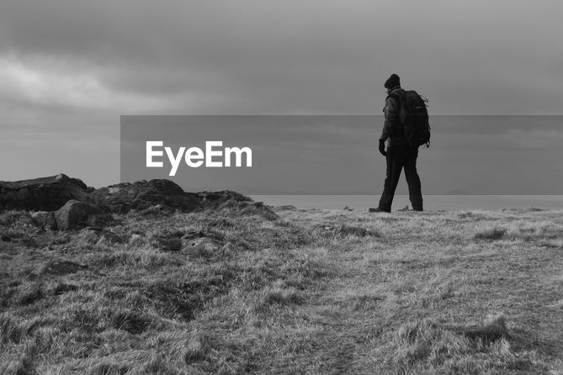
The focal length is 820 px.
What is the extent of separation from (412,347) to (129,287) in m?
5.19

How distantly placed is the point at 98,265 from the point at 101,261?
21 cm

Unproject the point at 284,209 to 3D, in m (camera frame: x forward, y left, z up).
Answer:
(28.62, -0.09, -0.78)

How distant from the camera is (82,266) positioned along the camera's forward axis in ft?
50.5

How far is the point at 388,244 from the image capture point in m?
19.4

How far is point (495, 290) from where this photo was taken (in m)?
14.1

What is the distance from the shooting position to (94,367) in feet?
32.9

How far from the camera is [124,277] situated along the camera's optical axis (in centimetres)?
1481

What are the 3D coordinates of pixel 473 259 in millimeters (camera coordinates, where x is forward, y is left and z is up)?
(16899, -3951, -1478)

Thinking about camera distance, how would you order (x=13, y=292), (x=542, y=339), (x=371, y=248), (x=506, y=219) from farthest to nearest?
(x=506, y=219)
(x=371, y=248)
(x=13, y=292)
(x=542, y=339)

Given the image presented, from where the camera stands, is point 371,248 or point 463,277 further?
point 371,248

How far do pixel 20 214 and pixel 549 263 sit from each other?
40.3ft

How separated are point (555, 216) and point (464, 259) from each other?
9065mm

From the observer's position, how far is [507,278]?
49.1ft

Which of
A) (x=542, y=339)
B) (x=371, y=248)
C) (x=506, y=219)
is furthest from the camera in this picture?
(x=506, y=219)

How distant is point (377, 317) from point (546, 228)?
9.56 meters

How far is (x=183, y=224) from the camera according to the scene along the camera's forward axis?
21.2 m

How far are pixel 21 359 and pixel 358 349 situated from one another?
4.43m

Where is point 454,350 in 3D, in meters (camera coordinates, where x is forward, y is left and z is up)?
(10.59, -2.22, -2.09)

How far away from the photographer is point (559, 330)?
11690mm

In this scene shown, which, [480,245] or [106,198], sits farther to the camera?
[106,198]

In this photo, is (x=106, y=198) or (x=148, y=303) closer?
(x=148, y=303)

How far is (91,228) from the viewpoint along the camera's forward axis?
18.8 meters
